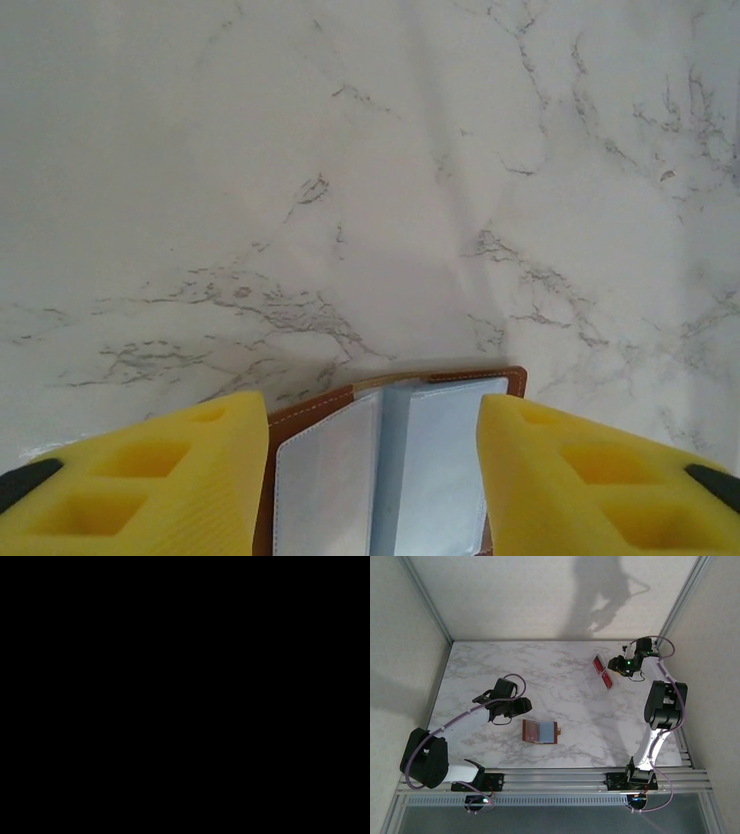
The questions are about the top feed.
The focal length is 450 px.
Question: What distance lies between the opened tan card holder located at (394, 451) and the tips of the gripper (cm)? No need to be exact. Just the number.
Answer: 10

